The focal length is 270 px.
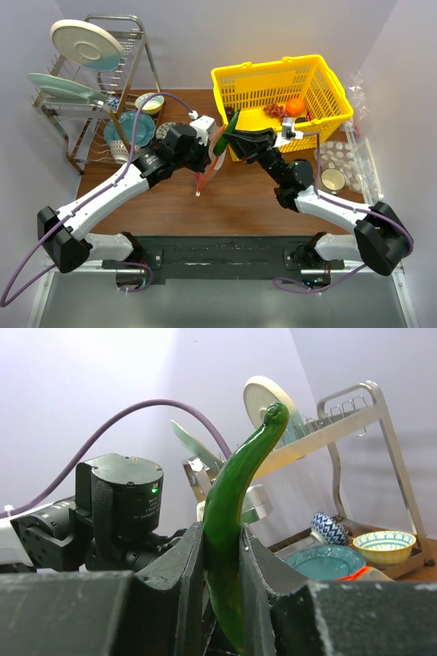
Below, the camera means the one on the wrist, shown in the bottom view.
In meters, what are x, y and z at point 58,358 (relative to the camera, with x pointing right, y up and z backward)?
(-0.387, 0.322, -0.620)

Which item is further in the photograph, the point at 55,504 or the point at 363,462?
the point at 363,462

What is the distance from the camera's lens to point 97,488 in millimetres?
198

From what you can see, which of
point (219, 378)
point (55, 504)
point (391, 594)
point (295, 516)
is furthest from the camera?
point (295, 516)

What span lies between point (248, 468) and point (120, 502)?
0.400ft

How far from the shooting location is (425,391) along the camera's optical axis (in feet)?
1.740

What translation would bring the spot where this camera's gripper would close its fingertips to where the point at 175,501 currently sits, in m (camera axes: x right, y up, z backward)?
(-0.129, 0.005, -0.570)

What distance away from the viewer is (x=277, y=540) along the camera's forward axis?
825 millimetres

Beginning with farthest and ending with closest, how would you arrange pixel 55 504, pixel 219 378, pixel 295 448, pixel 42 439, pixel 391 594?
pixel 219 378 → pixel 42 439 → pixel 295 448 → pixel 55 504 → pixel 391 594

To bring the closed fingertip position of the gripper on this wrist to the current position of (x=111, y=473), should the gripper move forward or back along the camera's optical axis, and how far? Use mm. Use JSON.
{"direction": "forward", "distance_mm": 51}

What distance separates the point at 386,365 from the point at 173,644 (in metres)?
0.710

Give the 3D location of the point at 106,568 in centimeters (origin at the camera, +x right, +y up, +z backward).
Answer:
(-10.2, -6.3, -23.2)

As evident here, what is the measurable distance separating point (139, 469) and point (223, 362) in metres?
0.616

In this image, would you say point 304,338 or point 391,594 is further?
point 304,338

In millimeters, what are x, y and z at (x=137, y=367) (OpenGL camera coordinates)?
(-216, 323, -667)

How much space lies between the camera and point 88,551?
0.790 ft

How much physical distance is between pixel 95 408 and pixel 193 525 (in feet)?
2.079

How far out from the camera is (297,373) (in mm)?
792

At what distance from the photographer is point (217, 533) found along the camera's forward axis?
120 mm

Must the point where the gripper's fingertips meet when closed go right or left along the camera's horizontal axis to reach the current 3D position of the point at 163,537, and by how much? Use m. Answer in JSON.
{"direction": "left", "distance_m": 0.055}

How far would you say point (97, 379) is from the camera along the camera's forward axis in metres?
0.646

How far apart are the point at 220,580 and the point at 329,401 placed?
2.208 feet

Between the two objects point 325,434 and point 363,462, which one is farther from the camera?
point 363,462

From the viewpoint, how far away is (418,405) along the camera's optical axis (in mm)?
554

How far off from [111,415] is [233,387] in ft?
1.082

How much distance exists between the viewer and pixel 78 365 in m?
0.633

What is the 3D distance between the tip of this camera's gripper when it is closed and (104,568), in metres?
0.140
